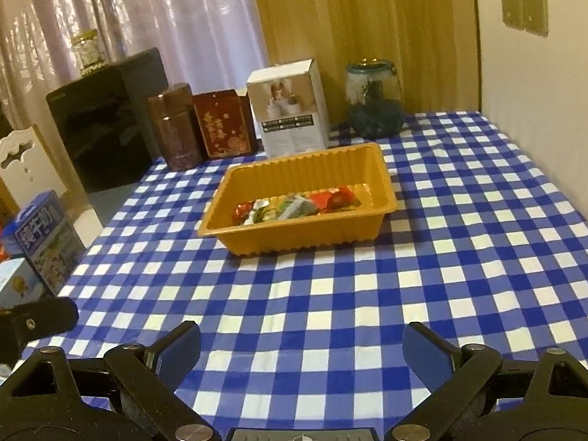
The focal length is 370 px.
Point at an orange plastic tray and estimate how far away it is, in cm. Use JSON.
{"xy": [353, 164], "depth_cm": 63.6}
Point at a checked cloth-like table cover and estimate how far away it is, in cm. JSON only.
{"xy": [485, 254], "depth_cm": 45.2}
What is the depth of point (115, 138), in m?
1.010
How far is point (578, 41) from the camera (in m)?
0.373
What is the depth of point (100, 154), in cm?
104.3
